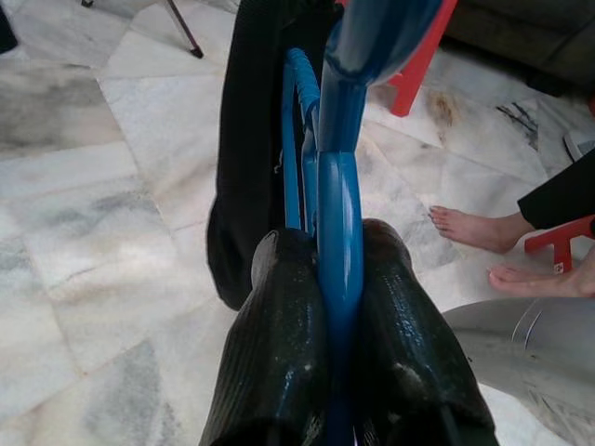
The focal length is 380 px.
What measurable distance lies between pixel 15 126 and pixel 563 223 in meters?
1.33

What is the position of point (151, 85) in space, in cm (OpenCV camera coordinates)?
(-43.0, -38.7, 106.8)

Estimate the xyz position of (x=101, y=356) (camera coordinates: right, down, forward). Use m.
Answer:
(-0.398, 0.265, 0.745)

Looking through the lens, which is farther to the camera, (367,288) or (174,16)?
(174,16)

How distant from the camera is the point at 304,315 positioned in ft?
0.20

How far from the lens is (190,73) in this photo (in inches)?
43.88

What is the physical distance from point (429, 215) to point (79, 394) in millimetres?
917

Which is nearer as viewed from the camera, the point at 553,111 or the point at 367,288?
the point at 367,288

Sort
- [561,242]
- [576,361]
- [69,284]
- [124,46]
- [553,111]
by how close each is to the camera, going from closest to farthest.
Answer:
1. [576,361]
2. [69,284]
3. [561,242]
4. [124,46]
5. [553,111]

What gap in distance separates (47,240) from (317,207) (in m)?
0.94

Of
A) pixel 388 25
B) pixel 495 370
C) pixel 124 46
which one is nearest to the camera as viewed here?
pixel 388 25

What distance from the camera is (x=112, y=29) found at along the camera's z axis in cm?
114.2

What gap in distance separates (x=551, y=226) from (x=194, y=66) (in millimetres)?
1053

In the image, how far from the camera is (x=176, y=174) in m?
0.96

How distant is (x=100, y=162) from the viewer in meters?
0.93

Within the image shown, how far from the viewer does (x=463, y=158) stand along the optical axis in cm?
117.6

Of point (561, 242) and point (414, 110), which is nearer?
point (561, 242)

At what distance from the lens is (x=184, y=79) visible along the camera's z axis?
110.1 centimetres

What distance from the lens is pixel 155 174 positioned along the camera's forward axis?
0.94 meters

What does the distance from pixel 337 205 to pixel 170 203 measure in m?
0.91

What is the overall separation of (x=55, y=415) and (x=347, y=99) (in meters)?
0.86

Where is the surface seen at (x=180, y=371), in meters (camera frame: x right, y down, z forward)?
(-0.246, 0.300, 0.761)

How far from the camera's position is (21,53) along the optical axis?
3.407 feet
